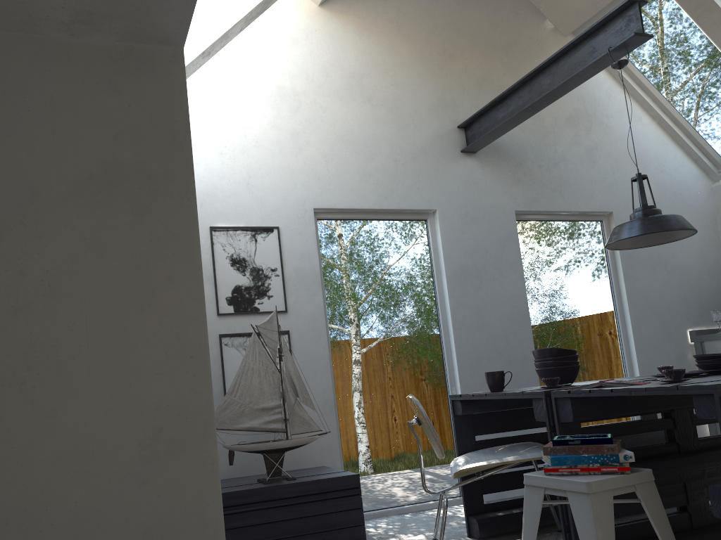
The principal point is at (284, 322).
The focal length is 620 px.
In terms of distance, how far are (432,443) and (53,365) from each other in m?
1.93

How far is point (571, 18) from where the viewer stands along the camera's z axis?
503cm

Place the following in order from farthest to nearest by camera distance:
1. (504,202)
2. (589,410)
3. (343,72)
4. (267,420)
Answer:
(504,202) → (343,72) → (267,420) → (589,410)

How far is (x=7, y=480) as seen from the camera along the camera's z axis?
5.96 feet

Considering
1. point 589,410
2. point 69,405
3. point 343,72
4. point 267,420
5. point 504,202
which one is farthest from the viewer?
point 504,202

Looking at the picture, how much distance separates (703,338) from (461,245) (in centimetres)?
227

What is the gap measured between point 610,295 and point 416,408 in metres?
2.89

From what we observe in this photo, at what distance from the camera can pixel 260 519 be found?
10.5ft

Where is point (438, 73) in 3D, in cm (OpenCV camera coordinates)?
(120, -191, 472)

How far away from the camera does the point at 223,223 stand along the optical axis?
13.2 ft

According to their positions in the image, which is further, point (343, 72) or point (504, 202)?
point (504, 202)

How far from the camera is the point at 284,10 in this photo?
438 centimetres

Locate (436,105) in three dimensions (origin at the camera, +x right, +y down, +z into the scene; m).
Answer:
(1.17, -1.65, 4.68)

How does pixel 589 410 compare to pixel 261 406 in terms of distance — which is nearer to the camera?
pixel 589 410

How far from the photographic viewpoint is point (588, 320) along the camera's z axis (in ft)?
16.2

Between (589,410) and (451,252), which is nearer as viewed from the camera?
(589,410)

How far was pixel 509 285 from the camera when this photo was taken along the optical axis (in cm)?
466

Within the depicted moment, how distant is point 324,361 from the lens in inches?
162

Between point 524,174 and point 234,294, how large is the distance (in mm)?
2585

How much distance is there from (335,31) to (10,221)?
3381 millimetres

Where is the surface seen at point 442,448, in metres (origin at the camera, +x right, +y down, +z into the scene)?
(0.77, 0.62, 3.02)

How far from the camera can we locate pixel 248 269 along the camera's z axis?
4.02 meters

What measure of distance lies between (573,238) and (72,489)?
177 inches
